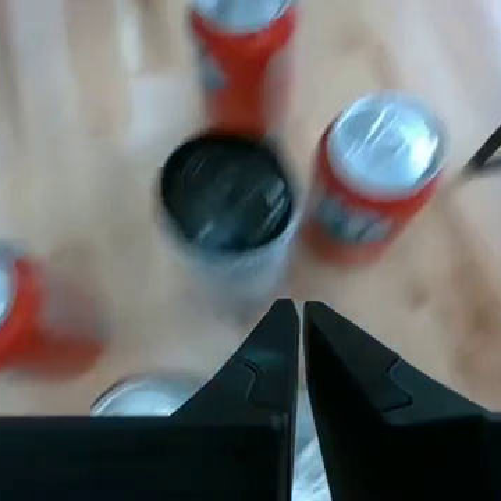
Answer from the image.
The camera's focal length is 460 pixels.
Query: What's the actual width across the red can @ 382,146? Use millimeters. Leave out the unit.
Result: 59
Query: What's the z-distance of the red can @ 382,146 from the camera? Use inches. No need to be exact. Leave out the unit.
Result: 9
